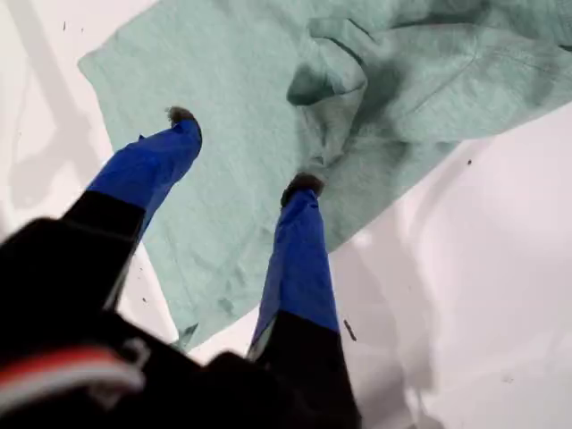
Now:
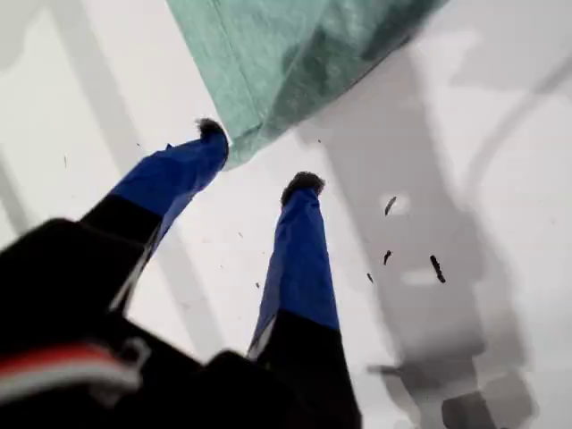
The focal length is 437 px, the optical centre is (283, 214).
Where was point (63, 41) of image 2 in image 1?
[83, 174]
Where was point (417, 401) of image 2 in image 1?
out of view
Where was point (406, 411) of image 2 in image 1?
out of view
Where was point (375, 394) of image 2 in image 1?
out of view
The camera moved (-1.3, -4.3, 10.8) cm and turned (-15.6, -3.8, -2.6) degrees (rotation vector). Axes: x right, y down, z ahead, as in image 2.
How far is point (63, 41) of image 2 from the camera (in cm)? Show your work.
In image 1: (83, 174)
Lens distortion: small
Corrected for the turn = (83, 174) rotated by (15.6, 3.8, 2.6) degrees = (110, 42)
Disparity in x = 110 − 63 = 47 px
Pixels from centre = 110 − 283 = -173 px
Depth = (focal length × move right − pixels from centre × move ahead) ÷ disparity = (437 × (-1.3) − (-173) × 10.8) ÷ 47 = (-568.1 − (-1868.4)) ÷ 47 = 1300.3 ÷ 47 = 27.7 cm
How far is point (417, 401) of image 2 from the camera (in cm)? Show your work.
In image 1: out of view, so can't triangulate
Depth ≈ 28.7 cm
